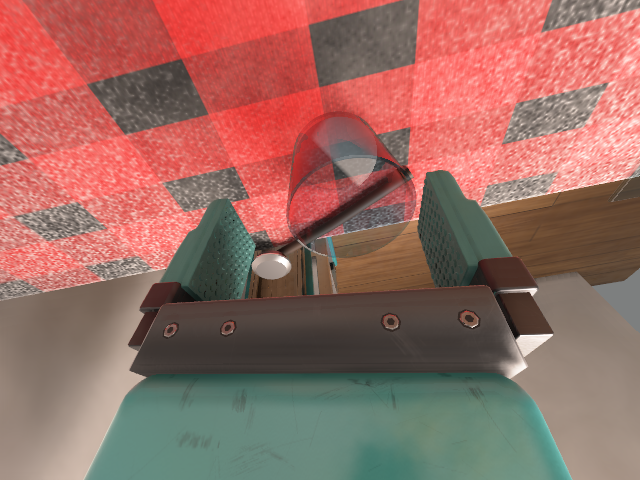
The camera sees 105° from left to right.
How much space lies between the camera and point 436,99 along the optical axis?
20.6 centimetres

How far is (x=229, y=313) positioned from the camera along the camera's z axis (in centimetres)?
7.0

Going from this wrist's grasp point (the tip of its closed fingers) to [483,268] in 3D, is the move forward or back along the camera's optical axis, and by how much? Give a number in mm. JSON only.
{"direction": "back", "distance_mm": 59}

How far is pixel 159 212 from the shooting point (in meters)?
0.27

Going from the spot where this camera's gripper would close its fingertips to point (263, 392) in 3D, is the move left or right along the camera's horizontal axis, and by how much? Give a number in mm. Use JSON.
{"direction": "left", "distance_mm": 16}

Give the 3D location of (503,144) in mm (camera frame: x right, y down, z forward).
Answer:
(179, -93, 240)

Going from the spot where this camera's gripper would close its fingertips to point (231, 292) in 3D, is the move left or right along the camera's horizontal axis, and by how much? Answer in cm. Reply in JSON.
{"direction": "left", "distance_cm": 4.7}

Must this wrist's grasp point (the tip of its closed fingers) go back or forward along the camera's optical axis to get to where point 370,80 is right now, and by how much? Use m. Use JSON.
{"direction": "forward", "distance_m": 0.062}

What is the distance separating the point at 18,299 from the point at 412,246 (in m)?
1.64

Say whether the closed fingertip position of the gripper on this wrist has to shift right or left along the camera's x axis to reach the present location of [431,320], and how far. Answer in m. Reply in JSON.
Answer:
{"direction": "right", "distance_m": 0.023}

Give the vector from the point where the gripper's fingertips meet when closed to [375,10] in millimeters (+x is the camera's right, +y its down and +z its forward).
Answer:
(33, -140, 33)

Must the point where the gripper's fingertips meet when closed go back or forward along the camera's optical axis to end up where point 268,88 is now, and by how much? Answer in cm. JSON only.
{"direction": "forward", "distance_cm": 6.0}

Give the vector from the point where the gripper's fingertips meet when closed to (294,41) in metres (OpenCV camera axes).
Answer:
(-0.022, -0.125, 0.041)

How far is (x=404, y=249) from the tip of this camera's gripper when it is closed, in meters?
1.42

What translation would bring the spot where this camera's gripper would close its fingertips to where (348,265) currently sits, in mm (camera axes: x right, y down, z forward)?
(173, 171, 1390)

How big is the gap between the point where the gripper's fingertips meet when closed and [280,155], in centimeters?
12.6

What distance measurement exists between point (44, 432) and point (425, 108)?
1313 mm

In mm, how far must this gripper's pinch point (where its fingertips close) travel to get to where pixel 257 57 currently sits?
135

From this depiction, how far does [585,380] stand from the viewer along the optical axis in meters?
1.36

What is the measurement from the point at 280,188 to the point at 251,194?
0.03m
